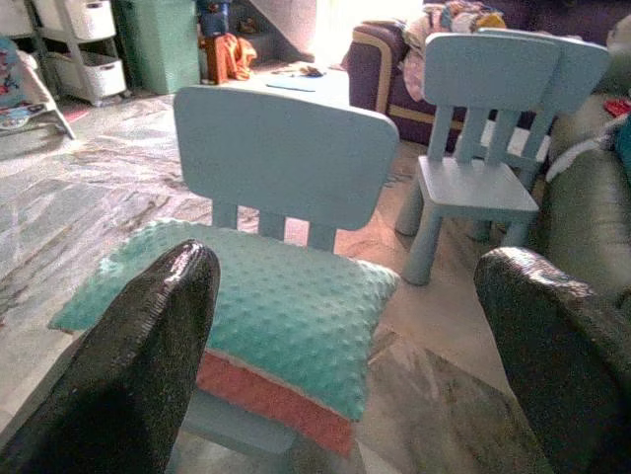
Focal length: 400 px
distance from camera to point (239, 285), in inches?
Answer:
21.3 inches
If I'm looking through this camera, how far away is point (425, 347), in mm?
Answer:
1090 millimeters
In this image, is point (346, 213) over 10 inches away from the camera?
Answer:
yes
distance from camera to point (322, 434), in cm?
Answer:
53.1 centimeters
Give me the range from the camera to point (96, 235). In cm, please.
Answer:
140.5 centimeters
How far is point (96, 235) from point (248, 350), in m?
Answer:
1.145 meters
